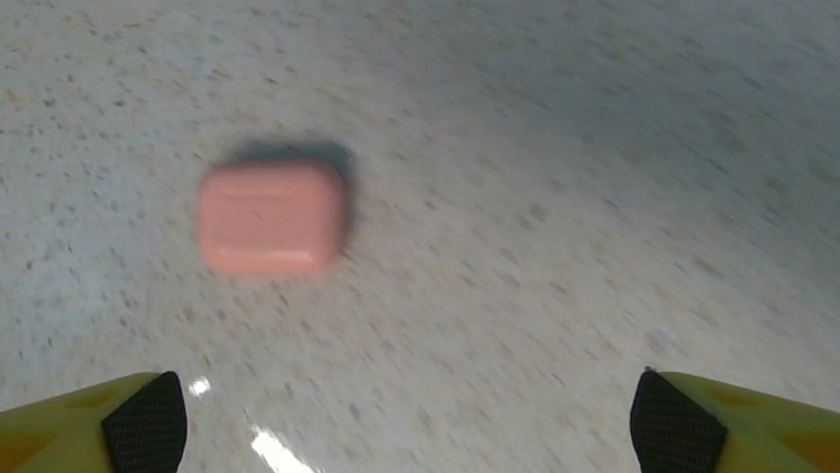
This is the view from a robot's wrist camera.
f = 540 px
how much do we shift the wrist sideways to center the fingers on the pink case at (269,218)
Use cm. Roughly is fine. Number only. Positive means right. -5
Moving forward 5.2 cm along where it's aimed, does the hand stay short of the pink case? Yep
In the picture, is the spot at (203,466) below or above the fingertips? Below
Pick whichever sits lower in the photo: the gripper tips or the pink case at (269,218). The gripper tips
